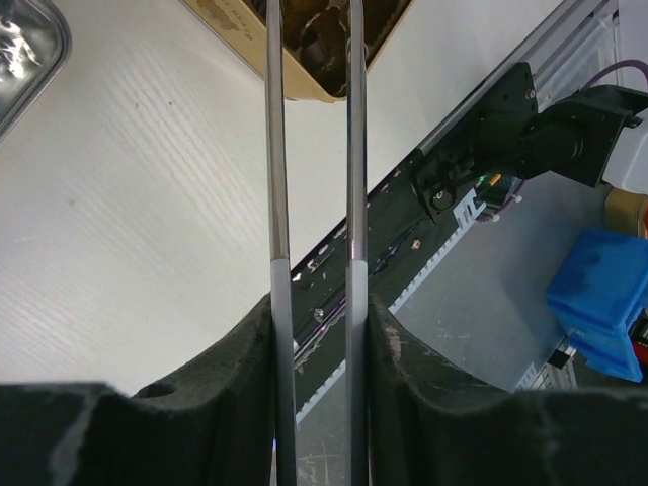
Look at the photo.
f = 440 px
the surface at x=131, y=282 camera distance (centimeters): 29.4
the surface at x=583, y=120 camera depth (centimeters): 34.0
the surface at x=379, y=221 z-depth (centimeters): 41.4
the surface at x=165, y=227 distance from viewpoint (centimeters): 29.8
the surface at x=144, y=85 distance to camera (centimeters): 26.6
